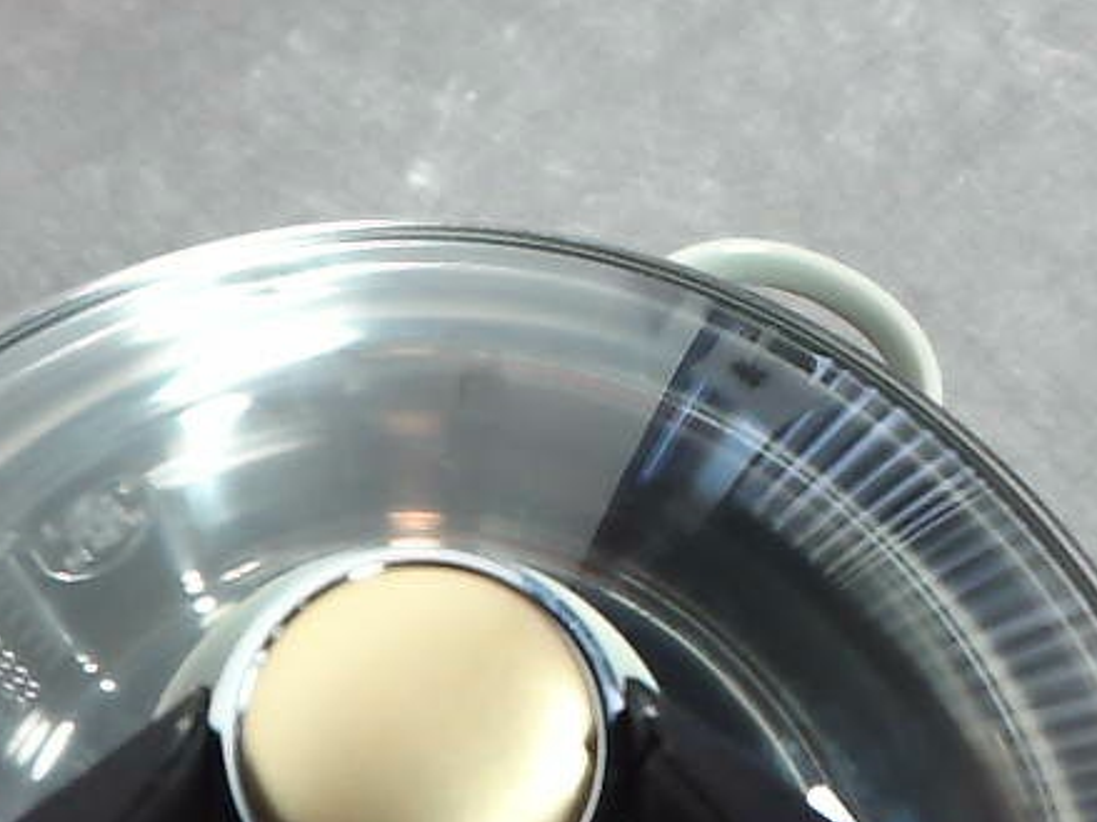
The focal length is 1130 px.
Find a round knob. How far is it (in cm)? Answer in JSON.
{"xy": [418, 740], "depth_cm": 11.6}
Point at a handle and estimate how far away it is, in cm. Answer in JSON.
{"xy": [795, 271], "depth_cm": 24.8}
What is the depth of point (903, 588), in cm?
21.1
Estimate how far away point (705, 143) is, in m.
0.427
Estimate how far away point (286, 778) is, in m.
0.114
